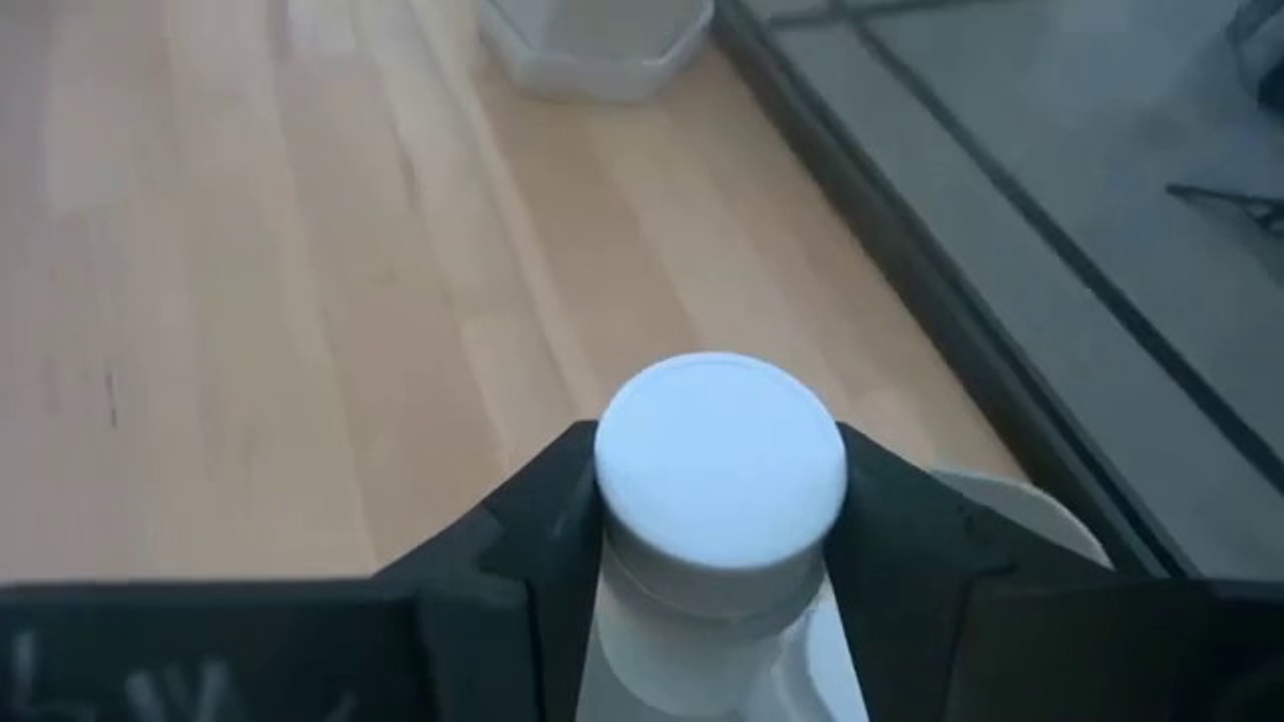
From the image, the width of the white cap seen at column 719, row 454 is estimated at 3.5 cm.
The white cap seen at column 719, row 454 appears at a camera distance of 9.7 cm.
